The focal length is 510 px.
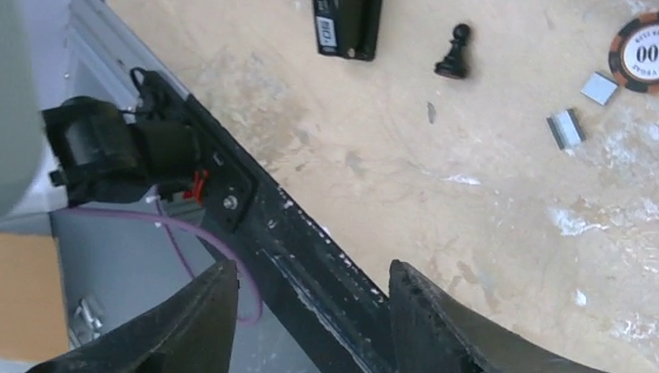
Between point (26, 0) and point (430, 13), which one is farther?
point (26, 0)

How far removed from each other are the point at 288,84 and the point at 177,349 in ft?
1.215

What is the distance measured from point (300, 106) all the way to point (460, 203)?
16.1 centimetres

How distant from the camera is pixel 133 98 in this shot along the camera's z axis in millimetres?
590

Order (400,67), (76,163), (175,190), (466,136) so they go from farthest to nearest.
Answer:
(175,190) > (76,163) > (400,67) > (466,136)

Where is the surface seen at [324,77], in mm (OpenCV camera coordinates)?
(-4, -86, 410)

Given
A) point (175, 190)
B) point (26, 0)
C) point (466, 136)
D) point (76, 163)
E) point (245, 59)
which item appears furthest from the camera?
point (26, 0)

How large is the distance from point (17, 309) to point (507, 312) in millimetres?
734

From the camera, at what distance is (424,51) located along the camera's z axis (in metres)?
0.350

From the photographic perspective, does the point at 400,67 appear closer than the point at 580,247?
No

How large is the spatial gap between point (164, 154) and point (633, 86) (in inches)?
14.87

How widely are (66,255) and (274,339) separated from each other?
18.60 inches

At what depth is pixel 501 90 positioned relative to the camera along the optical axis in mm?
321

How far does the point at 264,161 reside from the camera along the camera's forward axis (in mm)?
474

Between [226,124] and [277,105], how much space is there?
0.243ft

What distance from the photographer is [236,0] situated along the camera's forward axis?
0.460 metres

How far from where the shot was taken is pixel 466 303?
361mm

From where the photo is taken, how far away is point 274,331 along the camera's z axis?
49.7 centimetres

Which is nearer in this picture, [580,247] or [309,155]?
[580,247]

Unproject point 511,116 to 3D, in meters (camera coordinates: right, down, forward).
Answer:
(0.111, -0.043, 0.320)

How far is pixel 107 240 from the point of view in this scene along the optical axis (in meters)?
0.693

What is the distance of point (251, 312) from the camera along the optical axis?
1.687ft

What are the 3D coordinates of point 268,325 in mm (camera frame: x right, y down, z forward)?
(-61, 137, 501)
